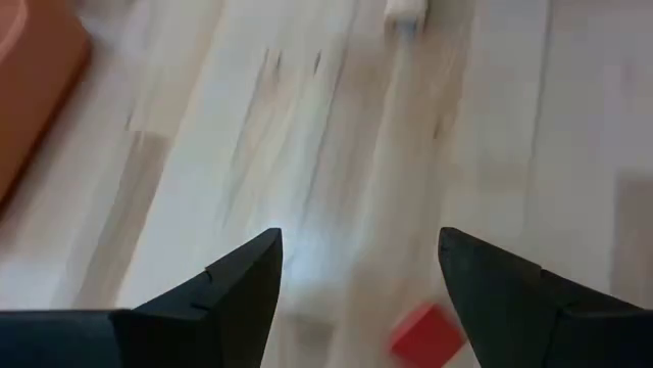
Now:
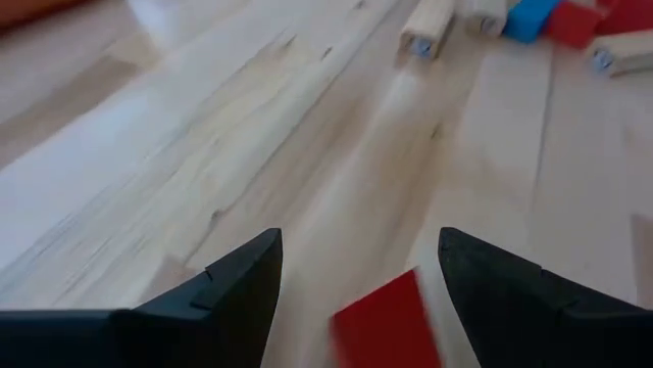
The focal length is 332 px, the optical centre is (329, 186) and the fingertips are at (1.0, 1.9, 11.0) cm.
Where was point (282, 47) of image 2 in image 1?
[274, 70]
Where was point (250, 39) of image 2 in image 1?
[242, 69]
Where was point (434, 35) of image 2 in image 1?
[418, 12]
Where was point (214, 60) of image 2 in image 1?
[223, 108]
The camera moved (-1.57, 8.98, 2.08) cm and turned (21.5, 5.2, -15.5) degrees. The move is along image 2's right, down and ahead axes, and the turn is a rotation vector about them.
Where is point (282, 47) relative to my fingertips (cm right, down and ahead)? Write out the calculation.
Same point in image 1: (274, 70)
Lens distortion: small
Without the rotation = (274, 70) rotated by (-21.5, -5.2, 15.5) degrees = (262, 183)
Shift in y = 183 − 47 = 136 px
Pixels from centre = 183 − 186 = -3 px
Depth = (focal length × move down − pixels from centre × move ahead) / shift = (332 × 8.98 − (-3) × 2.08) / 136 = (2981.36 − (-6.24)) / 136 = 2987.6 / 136 = 22.0 cm
Right of the camera = (x − centre x) × depth / focal length = (282 − 329) × 22.0 / 332 = -3.1 cm
Down from the camera = (y − centre y) × depth / focal length = (47 − 186) × 22.0 / 332 = -9.2 cm
Offset = (right, down, depth) − fingertips = (-3.1, -9.2, 22.0) − (1.0, 1.9, 11.0) = (-4.1, -11.1, 11.0) cm
Between the fingers? no
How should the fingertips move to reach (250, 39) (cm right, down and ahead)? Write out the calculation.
Same point in image 1: (242, 69)
Lens distortion: small
Without the rotation = (242, 69) rotated by (-21.5, -5.2, 15.5) degrees = (233, 174)
Shift in y = 174 − 39 = 135 px
Pixels from centre = 174 − 186 = -12 px
Depth = (focal length × move down − pixels from centre × move ahead) / shift = (332 × 8.98 − (-12) × 2.08) / 135 = (2981.36 − (-24.96)) / 135 = 3006.32 / 135 = 22.3 cm
Right of the camera = (x − centre x) × depth / focal length = (250 − 329) × 22.3 / 332 = -5.3 cm
Down from the camera = (y − centre y) × depth / focal length = (39 − 186) × 22.3 / 332 = -9.9 cm
Offset = (right, down, depth) − fingertips = (-5.3, -9.9, 22.3) − (1.0, 1.9, 11.0) = (-6.3, -11.8, 11.3) cm
Between the fingers? no
